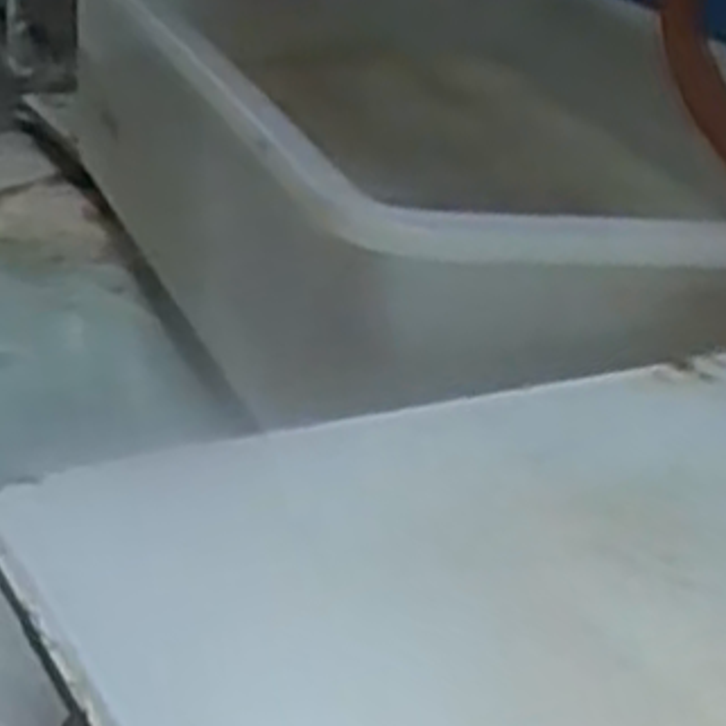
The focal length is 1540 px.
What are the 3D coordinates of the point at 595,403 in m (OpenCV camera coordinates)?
(0.087, 0.015, 0.589)

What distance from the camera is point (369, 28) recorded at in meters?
0.974

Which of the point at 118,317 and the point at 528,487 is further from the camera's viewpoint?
the point at 118,317

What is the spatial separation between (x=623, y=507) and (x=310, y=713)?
156 mm

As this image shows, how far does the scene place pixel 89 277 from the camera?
890 mm

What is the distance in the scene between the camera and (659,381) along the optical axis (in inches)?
23.94

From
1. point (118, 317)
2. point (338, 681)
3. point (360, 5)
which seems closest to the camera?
point (338, 681)

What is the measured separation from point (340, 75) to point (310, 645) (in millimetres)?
610

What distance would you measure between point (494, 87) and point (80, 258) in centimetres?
26.1

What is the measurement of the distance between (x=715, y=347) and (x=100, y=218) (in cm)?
44.1

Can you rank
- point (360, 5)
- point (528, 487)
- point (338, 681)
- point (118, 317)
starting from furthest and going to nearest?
1. point (360, 5)
2. point (118, 317)
3. point (528, 487)
4. point (338, 681)

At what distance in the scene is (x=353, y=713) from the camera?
0.419 m

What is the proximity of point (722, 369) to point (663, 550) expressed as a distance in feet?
0.474

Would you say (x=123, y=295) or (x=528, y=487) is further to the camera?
(x=123, y=295)

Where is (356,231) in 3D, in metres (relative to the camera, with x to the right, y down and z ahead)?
(-0.003, -0.047, 0.556)

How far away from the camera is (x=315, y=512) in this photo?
0.512m

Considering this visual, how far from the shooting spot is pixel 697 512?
52.7 cm

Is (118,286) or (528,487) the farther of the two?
(118,286)

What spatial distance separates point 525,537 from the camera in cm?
50.7

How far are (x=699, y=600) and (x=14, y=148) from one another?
2.274ft

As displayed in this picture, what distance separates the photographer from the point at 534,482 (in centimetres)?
53.8

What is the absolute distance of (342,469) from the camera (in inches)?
20.92

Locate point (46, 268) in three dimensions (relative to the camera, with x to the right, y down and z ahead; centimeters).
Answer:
(-18.6, -5.6, 89.2)
